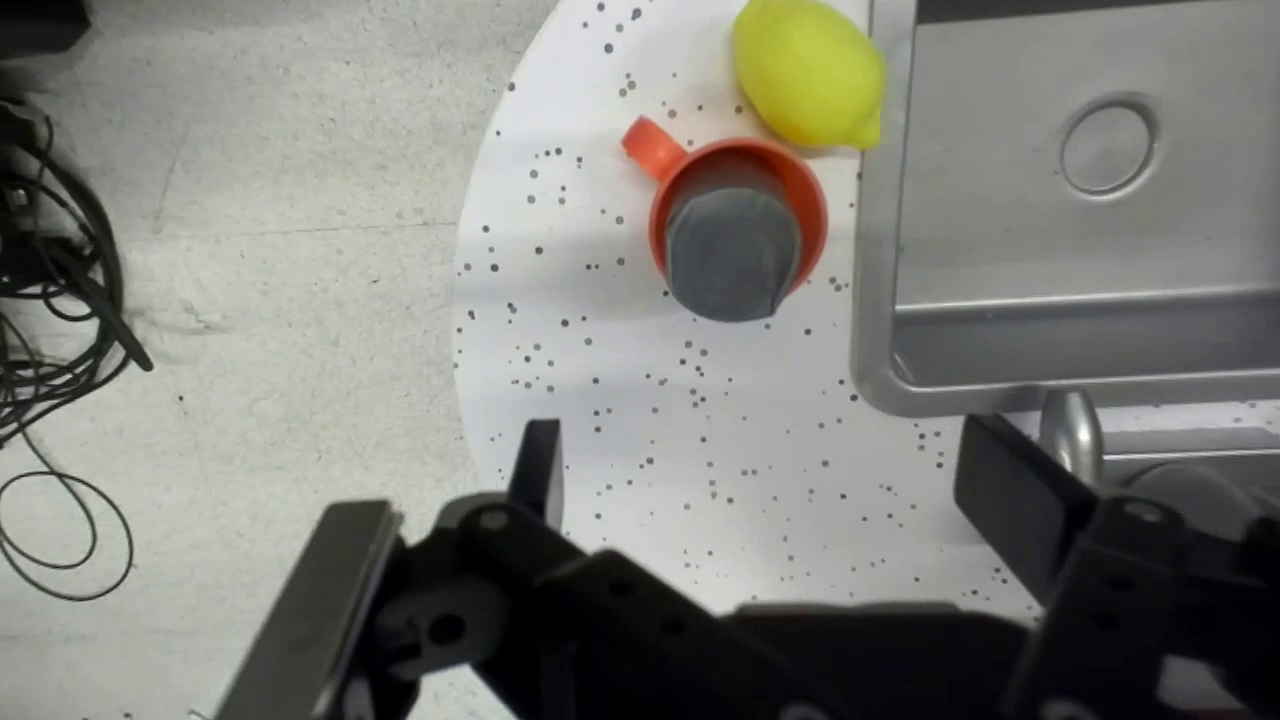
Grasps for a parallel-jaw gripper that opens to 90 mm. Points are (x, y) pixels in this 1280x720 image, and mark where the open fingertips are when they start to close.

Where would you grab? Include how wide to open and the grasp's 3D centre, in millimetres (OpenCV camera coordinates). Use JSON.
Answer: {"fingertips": [[699, 325], [736, 126]], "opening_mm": 65, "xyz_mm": [25, -41, 235]}

